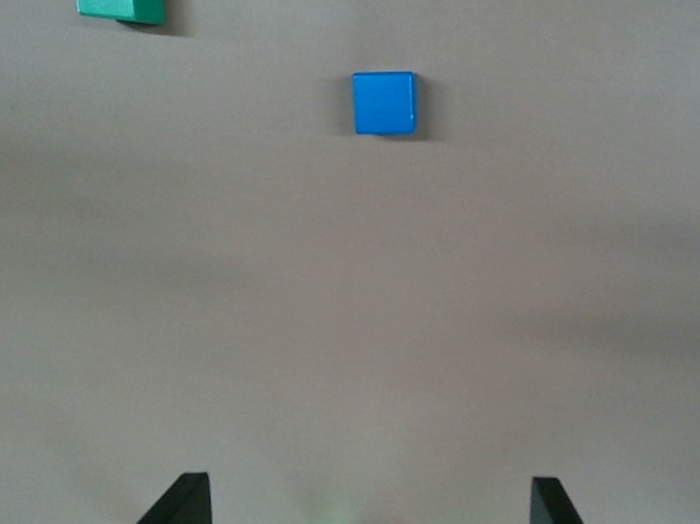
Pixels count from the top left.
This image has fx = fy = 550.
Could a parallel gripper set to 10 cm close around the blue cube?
Yes
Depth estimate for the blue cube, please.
45.5 cm, roughly.
